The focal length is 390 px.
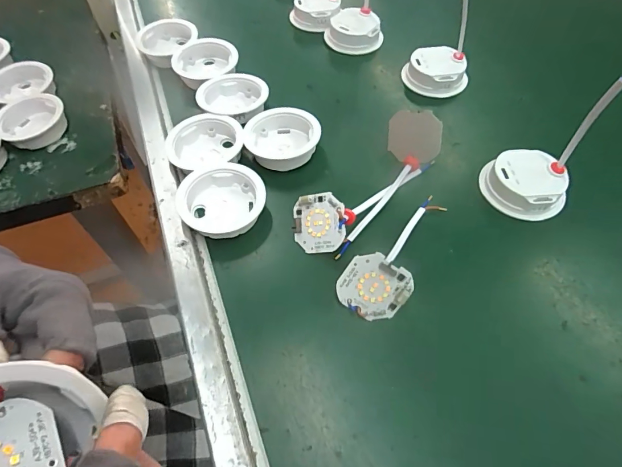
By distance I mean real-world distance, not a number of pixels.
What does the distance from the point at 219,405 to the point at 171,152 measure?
0.227m

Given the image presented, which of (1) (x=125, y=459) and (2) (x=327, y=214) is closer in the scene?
(1) (x=125, y=459)

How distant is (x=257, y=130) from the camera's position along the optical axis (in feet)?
1.285

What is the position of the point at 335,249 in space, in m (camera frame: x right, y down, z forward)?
(0.020, 0.013, 0.310)

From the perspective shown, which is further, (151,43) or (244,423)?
(151,43)

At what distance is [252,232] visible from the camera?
13.19 inches

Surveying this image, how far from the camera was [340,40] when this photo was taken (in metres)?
0.481

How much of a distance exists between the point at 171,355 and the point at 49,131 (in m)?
0.279

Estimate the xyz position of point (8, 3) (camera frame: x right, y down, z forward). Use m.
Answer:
(-0.483, -0.368, 0.630)

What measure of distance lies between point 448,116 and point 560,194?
152.8cm

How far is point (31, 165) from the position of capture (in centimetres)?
42.0

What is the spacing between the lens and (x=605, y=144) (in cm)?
168.8

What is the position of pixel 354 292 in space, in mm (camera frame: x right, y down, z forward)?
(32, 43, 286)

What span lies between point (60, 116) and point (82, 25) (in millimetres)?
225

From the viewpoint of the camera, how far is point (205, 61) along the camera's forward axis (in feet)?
1.543

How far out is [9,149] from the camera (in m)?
0.425

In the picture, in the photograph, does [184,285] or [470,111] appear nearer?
[184,285]

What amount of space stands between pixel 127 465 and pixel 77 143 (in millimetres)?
405

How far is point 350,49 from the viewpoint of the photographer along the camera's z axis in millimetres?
485

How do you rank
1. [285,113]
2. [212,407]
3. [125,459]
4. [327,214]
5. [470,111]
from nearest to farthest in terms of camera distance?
1. [125,459]
2. [212,407]
3. [327,214]
4. [285,113]
5. [470,111]

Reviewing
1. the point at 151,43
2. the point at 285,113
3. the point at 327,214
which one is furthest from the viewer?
the point at 151,43

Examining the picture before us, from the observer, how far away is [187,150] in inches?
15.21

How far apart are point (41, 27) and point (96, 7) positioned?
104 millimetres
